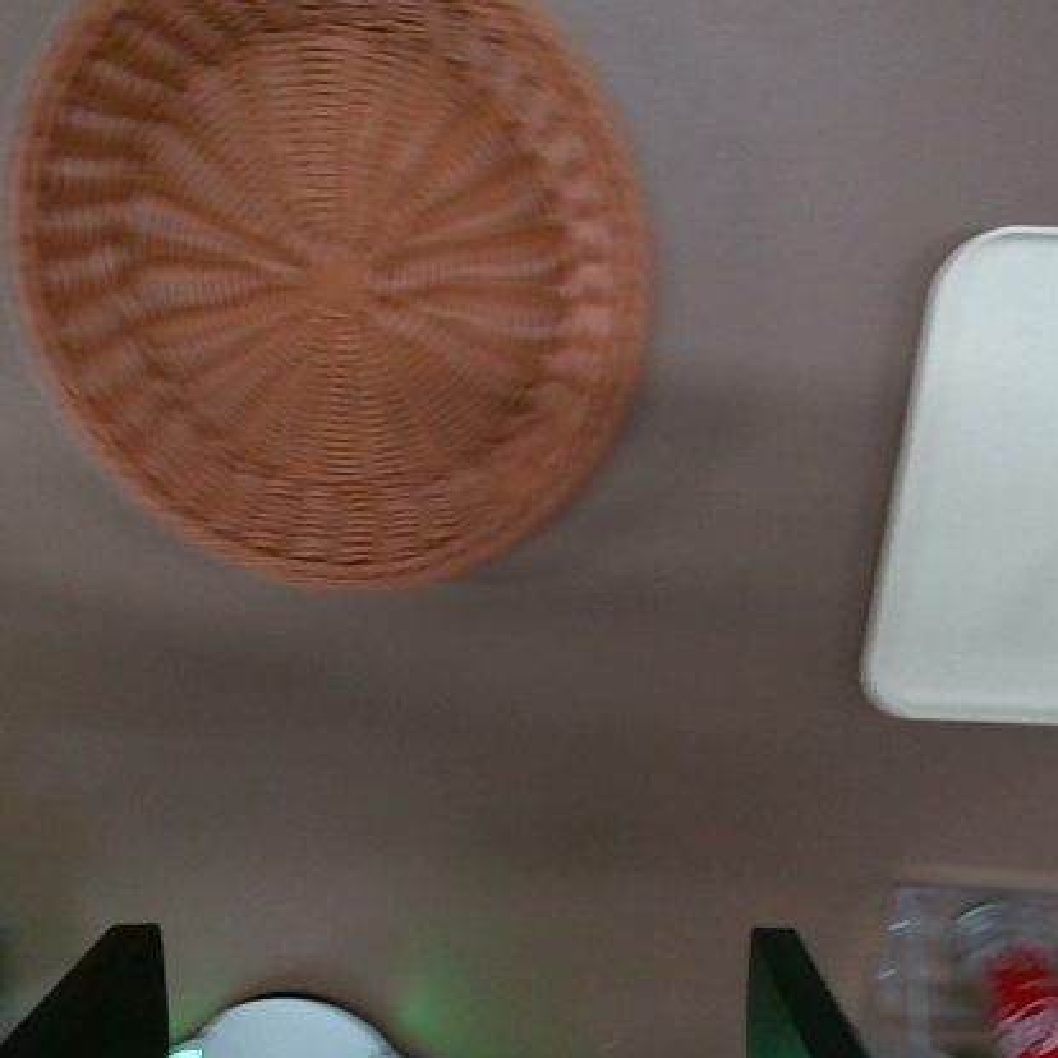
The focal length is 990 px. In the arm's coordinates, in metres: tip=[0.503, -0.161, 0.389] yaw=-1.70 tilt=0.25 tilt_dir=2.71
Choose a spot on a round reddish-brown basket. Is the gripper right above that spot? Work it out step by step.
Round reddish-brown basket: pixel (330, 233)
Where the gripper would land: (560, 457)
Error right in the image ≈ -0.112 m
Error up in the image ≈ 0.100 m
Image right, in the arm's axes = (cos(yaw), sin(yaw)) = (cos(-1.70), sin(-1.70)) = (-0.129, -0.992)
Image up, in the arm's axes = (-sin(yaw), cos(yaw)) = (0.992, -0.129)
Move = error right · image right + error up · image up = -0.112 · (-0.129, -0.992) + 0.100 · (0.992, -0.129) = (0.114, 0.098) m
New position = tip + move = (0.503, -0.161) + (0.114, 0.098) = (0.617, -0.063) m
Distance to move = √(0.114² + 0.098²) = 0.150 m
Lined up (within 0.02 m)? 0.150 ≥ 0.02, so no
